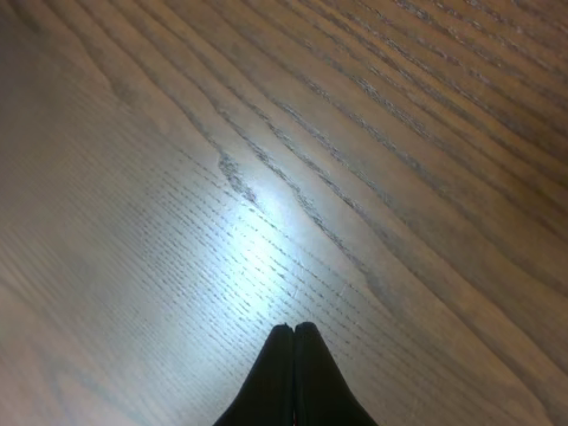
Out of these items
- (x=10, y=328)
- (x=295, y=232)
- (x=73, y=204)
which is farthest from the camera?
(x=10, y=328)

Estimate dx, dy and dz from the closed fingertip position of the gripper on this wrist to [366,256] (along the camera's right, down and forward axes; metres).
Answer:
(0.036, -0.015, 0.077)

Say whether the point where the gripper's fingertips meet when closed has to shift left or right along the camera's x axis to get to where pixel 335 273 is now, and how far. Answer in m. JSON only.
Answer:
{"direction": "right", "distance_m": 0.023}

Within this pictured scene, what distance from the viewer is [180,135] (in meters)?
0.20

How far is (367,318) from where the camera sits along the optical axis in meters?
0.18

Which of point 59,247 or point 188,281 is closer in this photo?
point 188,281

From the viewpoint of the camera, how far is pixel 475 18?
13.6cm

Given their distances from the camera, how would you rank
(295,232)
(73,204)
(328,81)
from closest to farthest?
(328,81)
(295,232)
(73,204)

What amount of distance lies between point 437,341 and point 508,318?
30 mm

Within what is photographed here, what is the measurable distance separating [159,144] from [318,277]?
0.360 feet

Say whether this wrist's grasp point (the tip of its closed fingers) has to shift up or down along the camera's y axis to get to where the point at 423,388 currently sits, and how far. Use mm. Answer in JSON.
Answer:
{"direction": "down", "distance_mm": 46}

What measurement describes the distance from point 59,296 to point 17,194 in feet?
0.25

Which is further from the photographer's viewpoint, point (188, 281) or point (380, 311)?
point (188, 281)

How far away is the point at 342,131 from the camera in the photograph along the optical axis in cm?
16.4

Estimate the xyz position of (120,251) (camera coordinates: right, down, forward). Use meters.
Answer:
(-0.101, 0.024, 0.237)

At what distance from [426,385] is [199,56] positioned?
0.19 metres

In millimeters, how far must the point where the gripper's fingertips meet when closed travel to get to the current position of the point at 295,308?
99

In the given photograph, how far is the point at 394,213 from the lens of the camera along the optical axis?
0.16 meters

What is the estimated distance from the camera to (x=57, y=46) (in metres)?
0.22

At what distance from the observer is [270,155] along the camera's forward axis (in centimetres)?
18.1

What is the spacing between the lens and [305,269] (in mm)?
186

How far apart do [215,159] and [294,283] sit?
0.07 metres

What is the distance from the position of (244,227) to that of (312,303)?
2.00 inches

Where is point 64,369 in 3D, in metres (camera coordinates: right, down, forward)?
(-0.165, 0.118, 0.289)

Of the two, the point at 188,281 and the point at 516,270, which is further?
the point at 188,281

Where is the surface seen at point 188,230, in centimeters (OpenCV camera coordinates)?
(-5.2, 0.9, 21.1)

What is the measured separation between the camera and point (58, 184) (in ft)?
0.81
